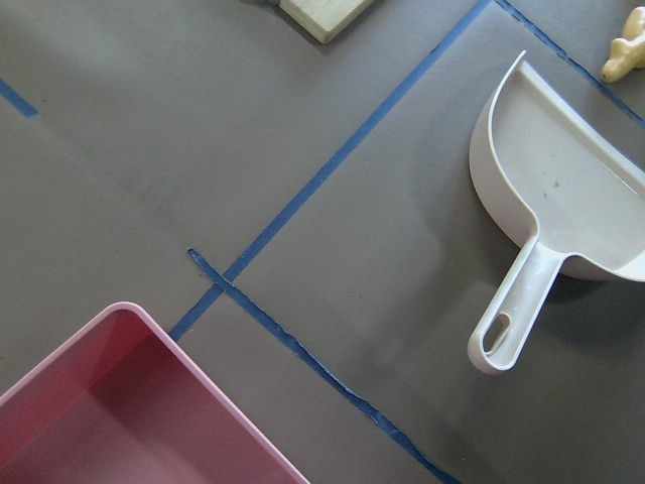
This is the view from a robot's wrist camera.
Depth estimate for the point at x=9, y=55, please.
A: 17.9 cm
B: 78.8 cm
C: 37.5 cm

C

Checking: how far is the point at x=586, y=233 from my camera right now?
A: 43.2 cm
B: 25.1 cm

A

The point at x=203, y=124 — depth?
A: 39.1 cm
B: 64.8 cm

A

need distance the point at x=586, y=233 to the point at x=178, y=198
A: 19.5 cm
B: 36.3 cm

B

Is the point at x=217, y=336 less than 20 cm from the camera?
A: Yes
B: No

B

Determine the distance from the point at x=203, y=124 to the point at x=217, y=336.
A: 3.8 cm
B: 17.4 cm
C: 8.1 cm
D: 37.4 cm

B

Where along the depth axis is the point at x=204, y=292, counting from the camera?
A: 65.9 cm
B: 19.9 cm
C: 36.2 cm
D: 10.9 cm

C

